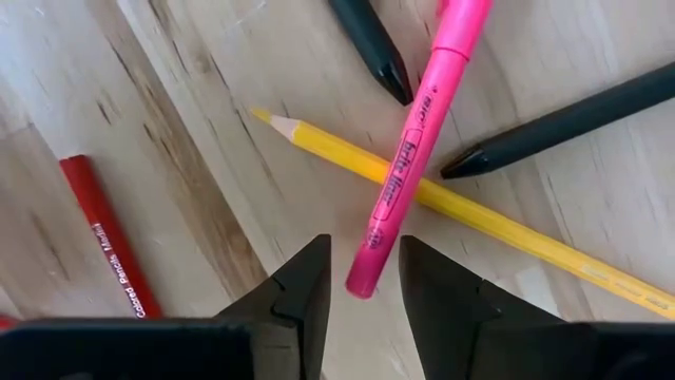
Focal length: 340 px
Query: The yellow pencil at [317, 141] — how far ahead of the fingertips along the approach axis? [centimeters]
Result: 1.0 cm
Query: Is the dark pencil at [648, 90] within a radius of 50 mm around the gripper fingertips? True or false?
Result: false
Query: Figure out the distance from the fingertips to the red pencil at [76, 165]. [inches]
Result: 3.9 in
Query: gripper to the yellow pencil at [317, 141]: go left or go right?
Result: left
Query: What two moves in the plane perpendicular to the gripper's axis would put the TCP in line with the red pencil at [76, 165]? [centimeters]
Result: left: 9.4 cm, up: 2.7 cm
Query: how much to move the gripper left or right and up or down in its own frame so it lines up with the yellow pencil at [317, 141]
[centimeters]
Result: left: 1.7 cm, up: 3.4 cm
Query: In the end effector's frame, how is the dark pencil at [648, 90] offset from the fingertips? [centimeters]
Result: right: 8.1 cm, up: 5.0 cm, forward: 0.8 cm
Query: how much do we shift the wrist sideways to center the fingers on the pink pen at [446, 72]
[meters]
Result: right: 0.017 m
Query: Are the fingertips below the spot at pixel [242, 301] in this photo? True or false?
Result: false
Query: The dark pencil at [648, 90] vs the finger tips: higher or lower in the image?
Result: higher
